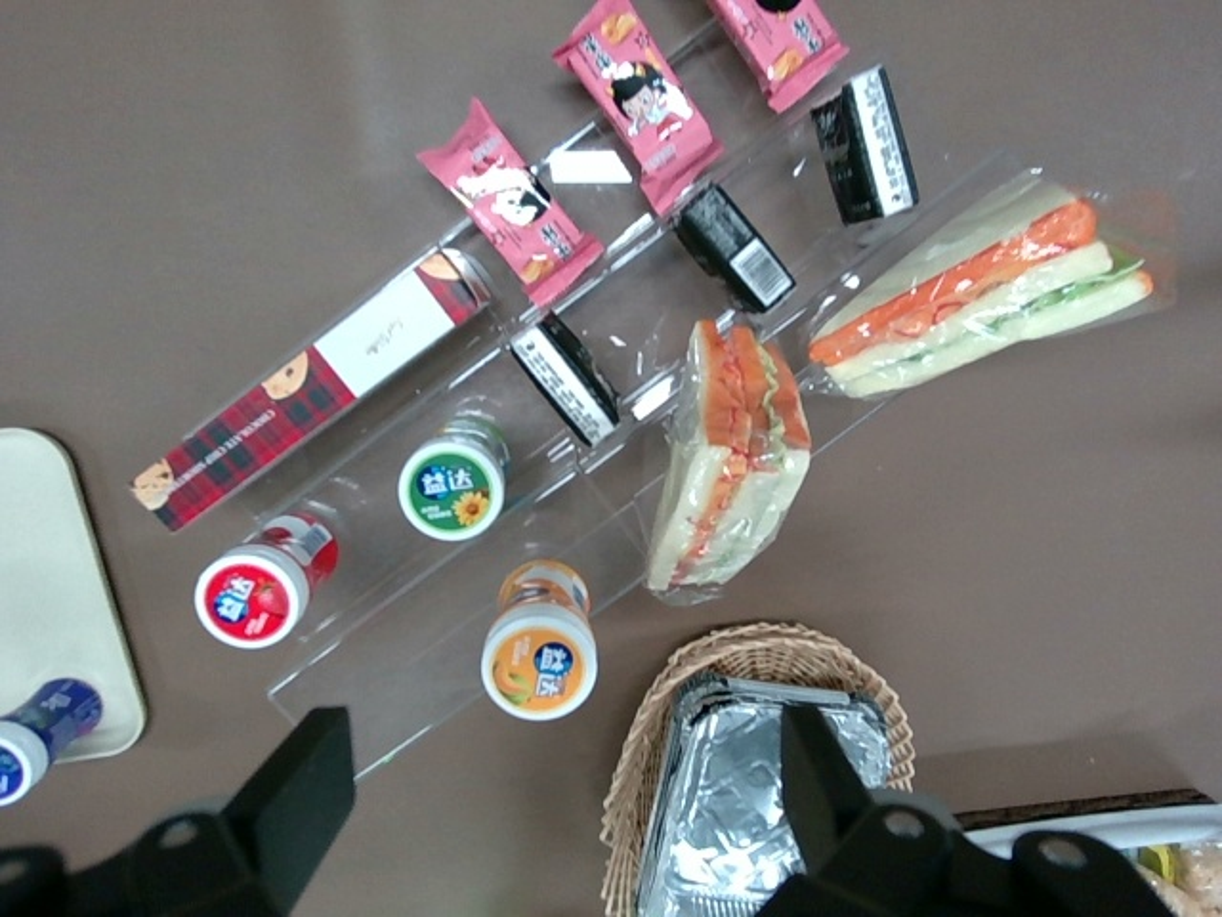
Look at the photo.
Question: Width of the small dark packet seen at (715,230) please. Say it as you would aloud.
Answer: Three centimetres

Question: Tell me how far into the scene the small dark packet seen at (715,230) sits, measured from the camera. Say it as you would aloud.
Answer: Forty centimetres

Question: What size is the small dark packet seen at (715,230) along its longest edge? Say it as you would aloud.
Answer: Seven centimetres

